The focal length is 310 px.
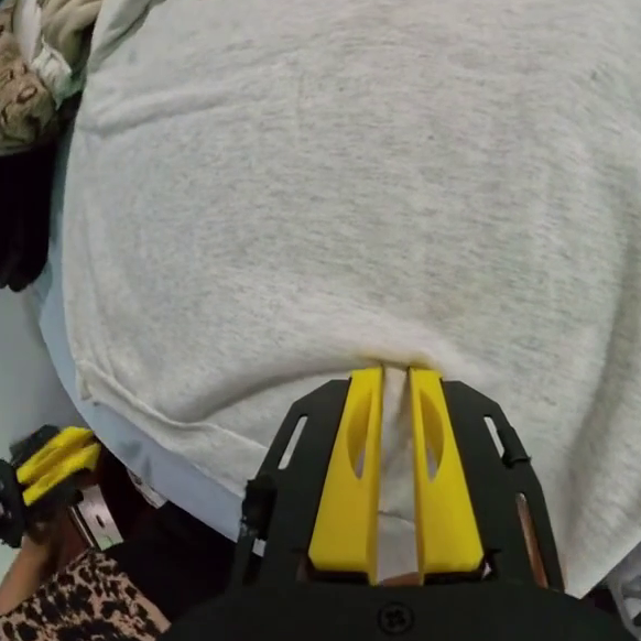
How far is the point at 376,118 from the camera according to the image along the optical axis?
0.252 m

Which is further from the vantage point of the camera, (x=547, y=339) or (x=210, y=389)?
(x=210, y=389)

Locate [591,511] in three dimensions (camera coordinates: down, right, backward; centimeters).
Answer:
(15.6, 22.6, -15.3)

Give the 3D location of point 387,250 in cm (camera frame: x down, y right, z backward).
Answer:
(-6.3, 5.6, -26.5)

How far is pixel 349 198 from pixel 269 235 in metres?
0.090

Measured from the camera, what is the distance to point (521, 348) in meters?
0.221

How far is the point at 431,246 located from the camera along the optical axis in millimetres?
247

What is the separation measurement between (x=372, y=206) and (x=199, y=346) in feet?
0.830

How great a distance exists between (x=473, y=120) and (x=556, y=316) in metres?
0.183

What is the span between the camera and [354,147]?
0.265 metres

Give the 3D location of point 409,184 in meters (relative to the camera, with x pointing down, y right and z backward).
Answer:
(-0.120, 0.070, -0.248)

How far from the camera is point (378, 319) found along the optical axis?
275mm

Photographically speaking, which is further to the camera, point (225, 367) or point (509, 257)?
point (225, 367)

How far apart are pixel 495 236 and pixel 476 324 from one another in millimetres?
77

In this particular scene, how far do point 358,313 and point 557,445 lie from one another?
227 millimetres

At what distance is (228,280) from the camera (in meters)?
0.343

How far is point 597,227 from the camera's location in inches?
6.89

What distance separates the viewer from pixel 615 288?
0.171m

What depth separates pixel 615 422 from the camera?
157 mm

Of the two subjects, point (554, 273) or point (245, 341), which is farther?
point (245, 341)

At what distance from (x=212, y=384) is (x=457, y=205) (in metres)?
0.320
